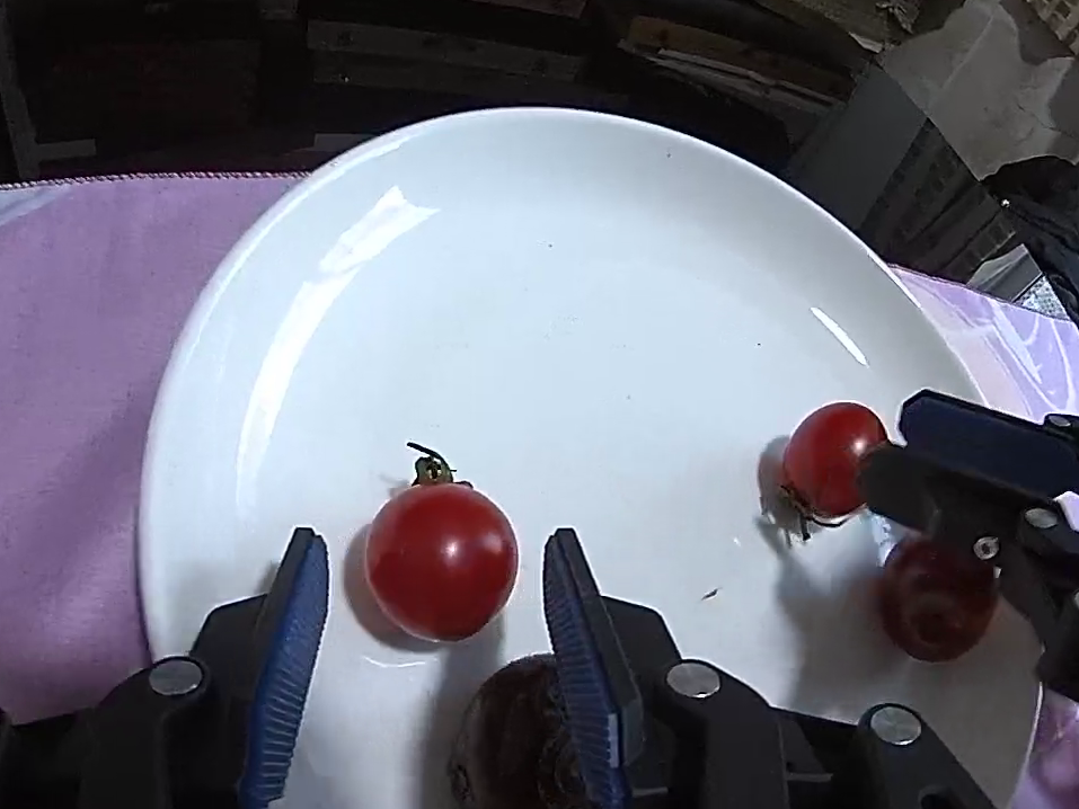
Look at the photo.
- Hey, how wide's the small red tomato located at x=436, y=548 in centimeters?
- Looks like 2.9 cm.
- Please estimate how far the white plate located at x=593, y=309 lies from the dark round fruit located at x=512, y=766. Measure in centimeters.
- I get 13.4 cm.
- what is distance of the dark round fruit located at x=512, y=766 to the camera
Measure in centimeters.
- That's 10.9 cm.
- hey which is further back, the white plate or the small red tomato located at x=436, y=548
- That's the white plate.
